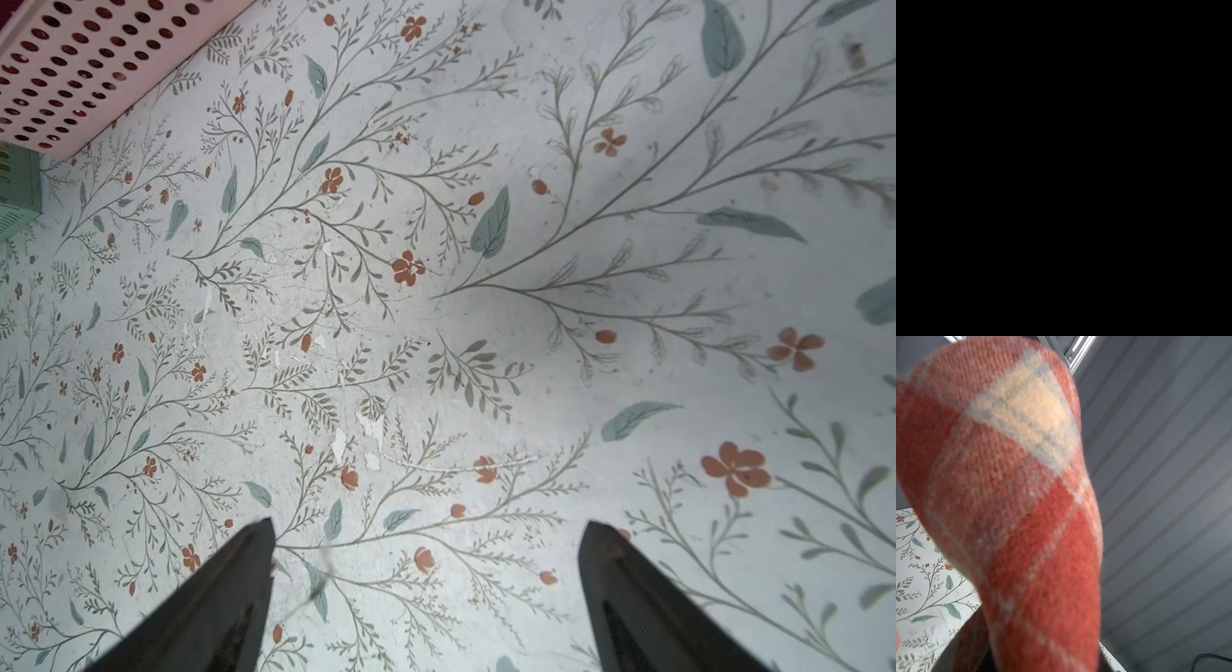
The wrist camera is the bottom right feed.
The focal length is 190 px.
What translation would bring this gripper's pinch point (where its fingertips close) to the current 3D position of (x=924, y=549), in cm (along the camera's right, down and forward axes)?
(-27.9, 3.8, 26.5)

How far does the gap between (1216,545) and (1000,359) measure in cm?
57.3

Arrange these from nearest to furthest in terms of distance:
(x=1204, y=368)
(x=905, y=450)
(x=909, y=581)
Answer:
(x=905, y=450)
(x=909, y=581)
(x=1204, y=368)

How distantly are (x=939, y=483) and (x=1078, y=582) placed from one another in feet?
0.172

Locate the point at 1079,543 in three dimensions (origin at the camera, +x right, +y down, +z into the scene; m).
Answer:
(0.004, 0.012, 0.062)

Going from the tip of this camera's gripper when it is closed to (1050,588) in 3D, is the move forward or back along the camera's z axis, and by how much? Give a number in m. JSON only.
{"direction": "back", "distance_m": 0.041}

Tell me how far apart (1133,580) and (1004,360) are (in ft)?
1.895

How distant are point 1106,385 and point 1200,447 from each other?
0.830 feet

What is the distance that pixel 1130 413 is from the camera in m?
0.482

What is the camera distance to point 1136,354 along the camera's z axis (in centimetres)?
45.9

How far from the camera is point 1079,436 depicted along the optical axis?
75 millimetres

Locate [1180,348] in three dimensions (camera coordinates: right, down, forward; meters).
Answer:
(0.245, -0.312, 0.437)

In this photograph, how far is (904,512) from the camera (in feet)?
1.256

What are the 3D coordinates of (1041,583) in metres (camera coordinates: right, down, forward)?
(-0.007, 0.021, 0.053)

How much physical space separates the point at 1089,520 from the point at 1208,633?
0.638 meters

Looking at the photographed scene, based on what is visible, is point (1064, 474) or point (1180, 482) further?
point (1180, 482)

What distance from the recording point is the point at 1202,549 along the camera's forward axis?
0.489 meters

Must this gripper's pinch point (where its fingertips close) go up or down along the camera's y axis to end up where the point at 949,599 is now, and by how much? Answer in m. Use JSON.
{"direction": "down", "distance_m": 0.118}

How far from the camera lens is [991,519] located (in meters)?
0.054

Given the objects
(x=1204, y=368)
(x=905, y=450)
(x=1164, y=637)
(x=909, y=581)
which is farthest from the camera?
(x=1164, y=637)

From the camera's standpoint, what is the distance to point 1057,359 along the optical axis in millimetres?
71

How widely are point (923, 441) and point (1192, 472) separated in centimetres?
53.2

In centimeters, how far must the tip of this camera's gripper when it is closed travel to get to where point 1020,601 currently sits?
5.0

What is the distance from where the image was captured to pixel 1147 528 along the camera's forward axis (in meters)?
0.513

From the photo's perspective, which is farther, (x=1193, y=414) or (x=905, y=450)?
(x=1193, y=414)

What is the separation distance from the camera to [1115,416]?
0.491 m
